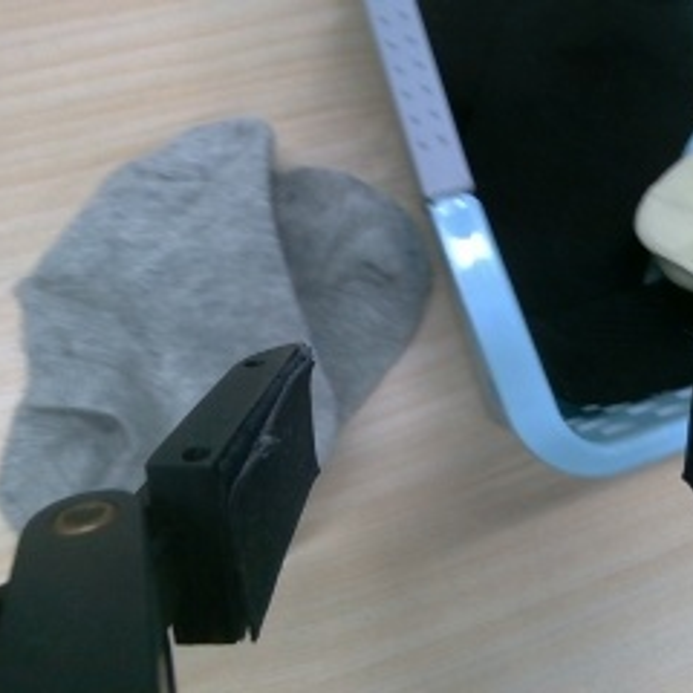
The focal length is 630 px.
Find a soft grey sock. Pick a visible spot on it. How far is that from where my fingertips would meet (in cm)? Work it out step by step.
Where the fingertips would meet: at (498, 382), depth ≈ 11.2 cm
Soft grey sock: at (192, 304), depth ≈ 18.5 cm
Forward = object depth - fingertip depth = 18.5 - 11.2 = 7.3 cm
Right of the fingertips ≈ -8.4 cm
Down from the fingertips ≈ -1.9 cm
Total distance = √(forward² + right² + down²) = √(7.3² + (-8.4)² + (-1.9)²) = 11.3 cm
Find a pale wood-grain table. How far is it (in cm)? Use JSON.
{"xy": [47, 88], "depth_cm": 20.1}
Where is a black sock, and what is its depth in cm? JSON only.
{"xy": [567, 186], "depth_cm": 21.3}
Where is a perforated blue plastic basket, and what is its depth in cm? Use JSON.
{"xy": [480, 272], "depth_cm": 13.2}
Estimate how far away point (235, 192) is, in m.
0.188
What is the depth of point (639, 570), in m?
0.213
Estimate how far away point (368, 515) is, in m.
0.200
